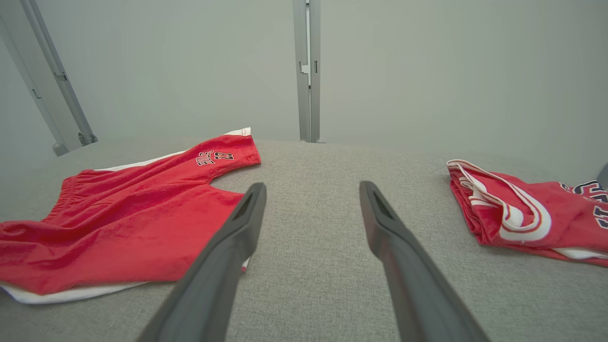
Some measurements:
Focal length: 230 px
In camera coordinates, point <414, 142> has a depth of 781 mm.
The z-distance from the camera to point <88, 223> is 267 mm.
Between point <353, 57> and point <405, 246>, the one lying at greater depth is point <353, 57>.
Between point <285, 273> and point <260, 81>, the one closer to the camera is point <285, 273>.
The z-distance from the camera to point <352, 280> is 221 mm.
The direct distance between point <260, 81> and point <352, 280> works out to 719 mm.
